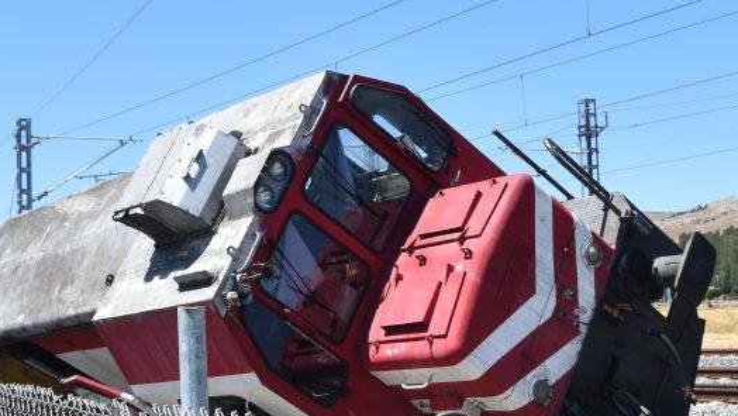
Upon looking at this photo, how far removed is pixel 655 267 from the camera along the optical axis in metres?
8.96

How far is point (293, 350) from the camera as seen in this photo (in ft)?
25.8

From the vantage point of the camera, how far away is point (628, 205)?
29.6 ft

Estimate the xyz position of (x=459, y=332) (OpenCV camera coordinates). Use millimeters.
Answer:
(560, 761, 7368)

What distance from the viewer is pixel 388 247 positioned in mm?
8489

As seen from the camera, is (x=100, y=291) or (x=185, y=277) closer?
(x=185, y=277)

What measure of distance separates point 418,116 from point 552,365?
2.12 m

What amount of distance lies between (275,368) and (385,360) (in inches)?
27.5

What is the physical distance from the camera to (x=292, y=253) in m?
7.95

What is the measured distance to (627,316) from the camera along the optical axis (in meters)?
8.74

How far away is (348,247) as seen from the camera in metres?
8.29

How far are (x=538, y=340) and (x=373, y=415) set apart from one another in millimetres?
1206

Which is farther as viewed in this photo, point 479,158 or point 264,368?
point 479,158

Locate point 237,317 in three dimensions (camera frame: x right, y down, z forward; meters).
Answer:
(-0.80, 0.68, 7.44)

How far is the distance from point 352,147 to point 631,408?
8.95 feet

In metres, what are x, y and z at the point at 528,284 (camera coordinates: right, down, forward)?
(1.04, 0.50, 7.80)

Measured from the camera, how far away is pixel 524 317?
7.75 m

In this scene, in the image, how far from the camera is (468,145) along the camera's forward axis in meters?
9.04

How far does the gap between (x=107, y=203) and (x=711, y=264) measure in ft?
16.7

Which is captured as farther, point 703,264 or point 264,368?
point 703,264

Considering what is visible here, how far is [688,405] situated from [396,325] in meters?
2.74
